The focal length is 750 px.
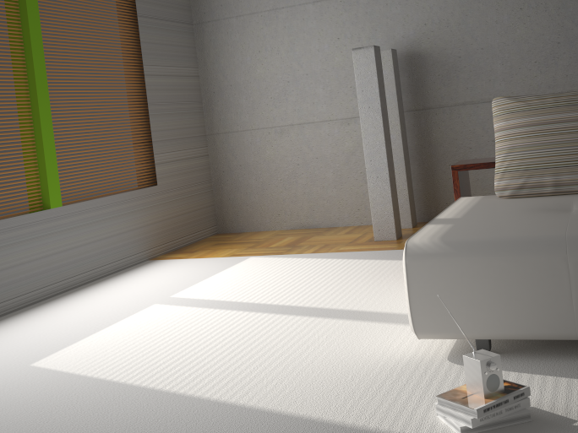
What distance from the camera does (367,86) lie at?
6.38 metres

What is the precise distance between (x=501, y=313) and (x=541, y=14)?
431 centimetres

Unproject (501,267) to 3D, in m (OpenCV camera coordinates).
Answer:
(0.89, 0.21, 3.18)

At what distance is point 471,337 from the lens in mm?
3301

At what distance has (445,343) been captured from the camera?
11.8 ft

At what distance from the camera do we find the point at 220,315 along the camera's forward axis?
182 inches

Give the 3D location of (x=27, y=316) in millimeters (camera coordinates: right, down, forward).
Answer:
(-1790, 682, 5193)

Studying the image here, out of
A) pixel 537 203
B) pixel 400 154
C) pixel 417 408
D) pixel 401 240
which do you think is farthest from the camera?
pixel 400 154

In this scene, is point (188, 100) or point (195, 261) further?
point (188, 100)

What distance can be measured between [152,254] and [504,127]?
374 centimetres

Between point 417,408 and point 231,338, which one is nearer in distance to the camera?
point 417,408

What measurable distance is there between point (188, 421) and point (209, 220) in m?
5.18

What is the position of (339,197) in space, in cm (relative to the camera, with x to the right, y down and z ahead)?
(51, -19, 765)

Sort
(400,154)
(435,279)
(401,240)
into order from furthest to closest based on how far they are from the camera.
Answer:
(400,154), (401,240), (435,279)

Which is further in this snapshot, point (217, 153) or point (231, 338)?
point (217, 153)

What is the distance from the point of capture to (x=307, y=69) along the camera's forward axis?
7.56 metres

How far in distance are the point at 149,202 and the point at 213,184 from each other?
124cm

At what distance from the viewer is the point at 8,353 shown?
4.31 metres

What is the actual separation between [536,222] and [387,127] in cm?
315

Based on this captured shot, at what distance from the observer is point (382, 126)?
6383 millimetres

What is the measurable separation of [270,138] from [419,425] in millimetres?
5385

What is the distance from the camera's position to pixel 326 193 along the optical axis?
25.2 feet

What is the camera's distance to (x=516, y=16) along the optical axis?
672cm
